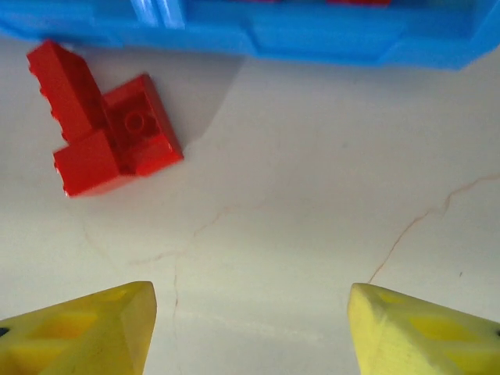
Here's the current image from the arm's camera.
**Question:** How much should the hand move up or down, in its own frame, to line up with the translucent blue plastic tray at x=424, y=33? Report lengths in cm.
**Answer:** 7.3 cm up

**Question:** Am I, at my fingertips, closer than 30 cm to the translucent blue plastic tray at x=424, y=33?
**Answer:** Yes

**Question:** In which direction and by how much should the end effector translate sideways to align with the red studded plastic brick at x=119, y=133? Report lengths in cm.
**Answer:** 8.5 cm to the left

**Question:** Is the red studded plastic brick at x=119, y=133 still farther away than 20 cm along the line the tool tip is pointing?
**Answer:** No

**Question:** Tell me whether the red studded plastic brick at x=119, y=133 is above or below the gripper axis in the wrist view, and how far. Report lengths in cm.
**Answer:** 1.6 cm up

